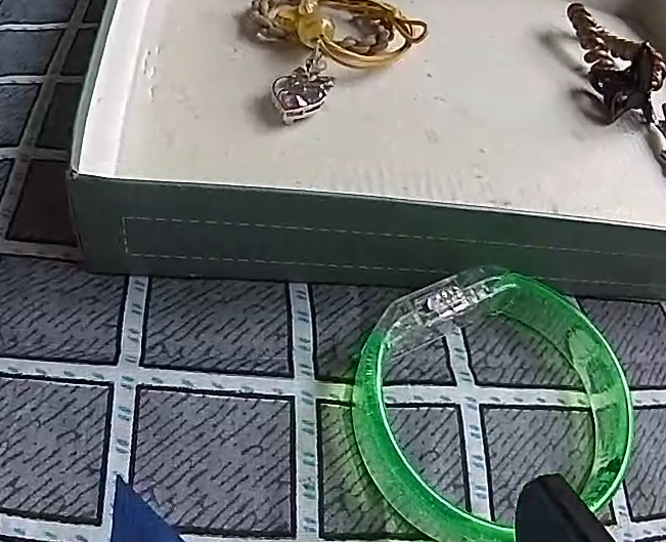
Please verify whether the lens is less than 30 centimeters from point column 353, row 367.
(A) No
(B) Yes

B

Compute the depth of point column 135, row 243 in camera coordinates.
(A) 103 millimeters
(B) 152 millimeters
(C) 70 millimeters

B

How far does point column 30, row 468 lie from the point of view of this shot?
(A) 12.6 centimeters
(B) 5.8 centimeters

A

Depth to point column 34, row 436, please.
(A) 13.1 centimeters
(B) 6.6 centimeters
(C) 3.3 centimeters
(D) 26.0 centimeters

A

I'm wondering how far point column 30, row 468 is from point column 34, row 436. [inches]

0.3 inches

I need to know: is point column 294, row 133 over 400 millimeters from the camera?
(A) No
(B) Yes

A

